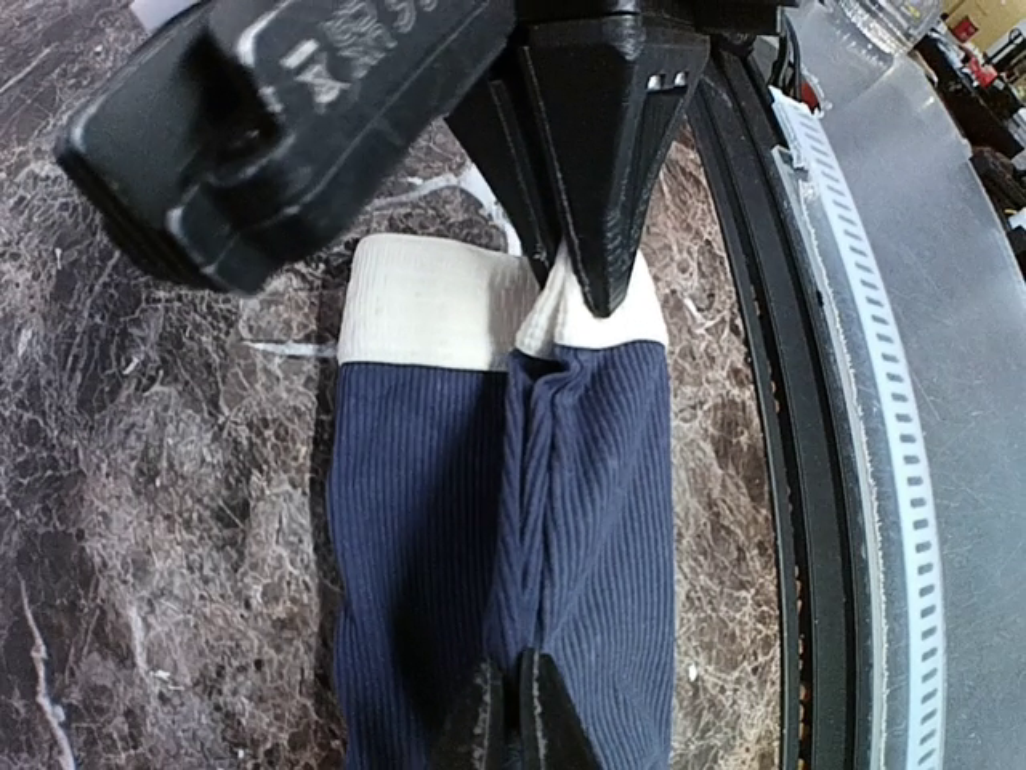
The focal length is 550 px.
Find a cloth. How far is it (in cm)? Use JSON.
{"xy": [542, 432], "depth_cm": 11.4}
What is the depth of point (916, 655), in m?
0.18
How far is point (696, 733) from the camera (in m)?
0.15
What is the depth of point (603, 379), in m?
0.13
